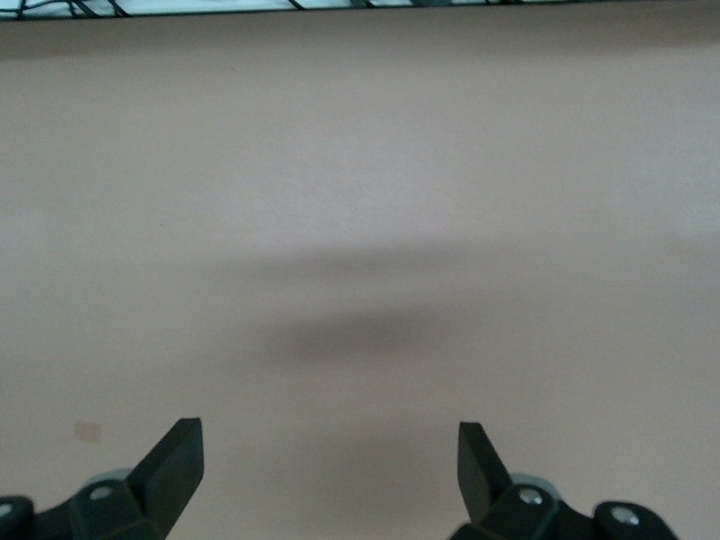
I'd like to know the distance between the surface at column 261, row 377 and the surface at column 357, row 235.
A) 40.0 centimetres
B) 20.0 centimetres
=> B
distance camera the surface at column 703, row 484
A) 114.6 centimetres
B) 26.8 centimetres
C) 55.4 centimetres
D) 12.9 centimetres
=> C
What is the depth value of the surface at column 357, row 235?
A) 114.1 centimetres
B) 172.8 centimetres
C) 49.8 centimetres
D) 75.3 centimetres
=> C
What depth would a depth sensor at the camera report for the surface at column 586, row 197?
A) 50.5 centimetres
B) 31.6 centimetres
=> A
